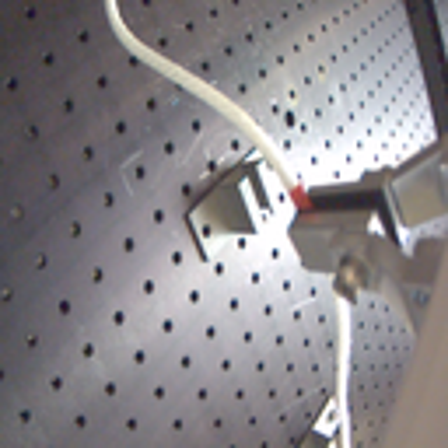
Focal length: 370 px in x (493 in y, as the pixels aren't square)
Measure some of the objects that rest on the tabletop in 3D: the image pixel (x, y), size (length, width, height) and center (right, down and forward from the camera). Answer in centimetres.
metal bracket: [236, 208], [6.8, 3.9, 2.9], [1.1, -0.9, 25.7] cm

